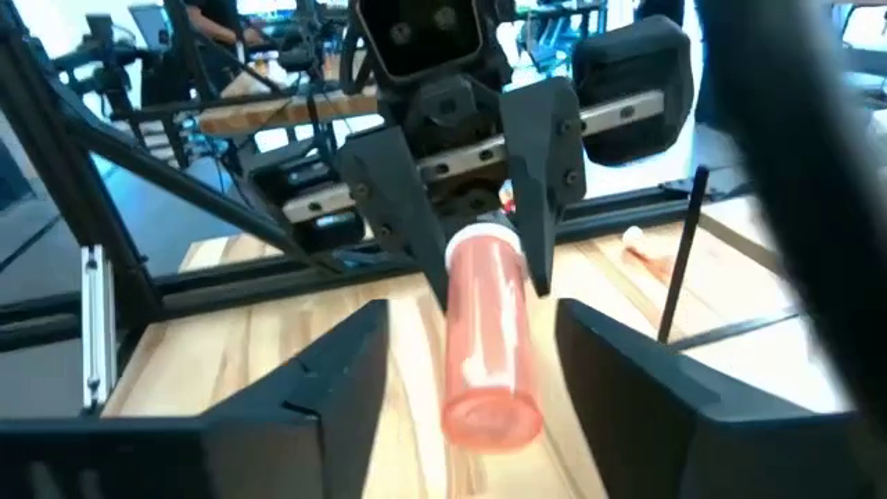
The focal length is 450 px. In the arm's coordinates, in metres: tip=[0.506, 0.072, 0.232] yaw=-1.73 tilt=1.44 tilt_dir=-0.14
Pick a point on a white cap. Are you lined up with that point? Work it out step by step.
White cap: pixel (481, 229)
Spot straight below the gripper: (484, 322)
Offset right in the picture ≈ 0.002 m
Offset up in the picture ≈ 0.037 m
Picture right, in the arm's axes = (cos(yaw), sin(yaw)) = (cos(-1.73), sin(-1.73)) = (-0.159, -0.987)
Picture up, in the arm's axes = (-sin(yaw), cos(yaw)) = (0.987, -0.159)
Move = offset right × picture right + offset up × picture up = 0.002 × (-0.159, -0.987) + 0.037 × (0.987, -0.159) = (0.036, -0.008) m
New position = tip + move = (0.506, 0.072) + (0.036, -0.008) = (0.542, 0.064) m
Distance to move = √(0.036² + (-0.008)²) = 0.037 m
Lined up (within 0.02 m)? 0.037 ≥ 0.02, so no
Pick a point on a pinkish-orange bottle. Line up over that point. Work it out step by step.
Pinkish-orange bottle: pixel (491, 417)
Spot straight below the gripper: (484, 322)
Offset right in the picture ≈ -0.001 m
Offset up in the picture ≈ -0.024 m
Picture right, in the arm's axes = (cos(yaw), sin(yaw)) = (cos(-1.73), sin(-1.73)) = (-0.159, -0.987)
Picture up, in the arm's axes = (-sin(yaw), cos(yaw)) = (0.987, -0.159)
Move = offset right × picture right + offset up × picture up = -0.001 × (-0.159, -0.987) + (-0.024) × (0.987, -0.159) = (-0.024, 0.005) m
New position = tip + move = (0.506, 0.072) + (-0.024, 0.005) = (0.482, 0.077) m
Distance to move = √((-0.024)² + 0.005²) = 0.025 m
Already lined up (within 0.02 m)? 0.025 ≥ 0.02, so no
